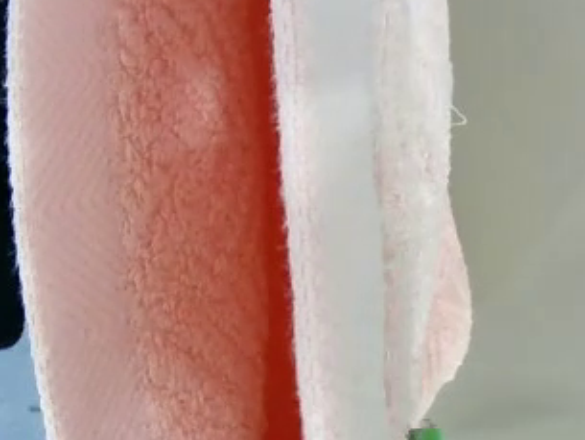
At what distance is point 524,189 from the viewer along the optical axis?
468mm

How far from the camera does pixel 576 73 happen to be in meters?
0.450

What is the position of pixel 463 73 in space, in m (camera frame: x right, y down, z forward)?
(0.117, -0.104, 0.471)

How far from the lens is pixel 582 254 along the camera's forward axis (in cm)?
46.1

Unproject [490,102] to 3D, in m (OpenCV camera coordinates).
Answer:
(0.136, -0.083, 0.468)

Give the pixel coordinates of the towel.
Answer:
[332,200]

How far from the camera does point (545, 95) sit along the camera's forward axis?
0.457 meters

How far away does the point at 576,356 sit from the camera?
0.470 meters

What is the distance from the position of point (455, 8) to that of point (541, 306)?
22.2 cm

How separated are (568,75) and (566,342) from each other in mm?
192

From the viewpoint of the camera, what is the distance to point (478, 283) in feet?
1.588

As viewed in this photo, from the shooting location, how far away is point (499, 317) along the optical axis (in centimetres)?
48.2

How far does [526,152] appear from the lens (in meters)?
0.465
